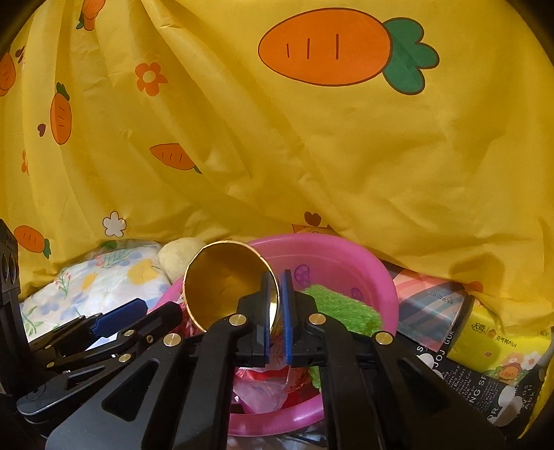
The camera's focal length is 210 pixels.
I need to know: is the yellow curtain seen at (311, 155) nearer the camera than the spot seen at (222, 283) is? Answer yes or no.
No
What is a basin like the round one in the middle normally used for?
A basin is normally used for holding water or for washing and carrying things.
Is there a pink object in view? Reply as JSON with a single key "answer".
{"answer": "yes"}
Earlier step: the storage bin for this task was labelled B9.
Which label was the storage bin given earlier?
The storage bin was labelled B9.
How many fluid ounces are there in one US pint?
There are 16 US fluid ounces in one US pint.
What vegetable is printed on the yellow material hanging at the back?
It is printed with orange carrots that have green tops.
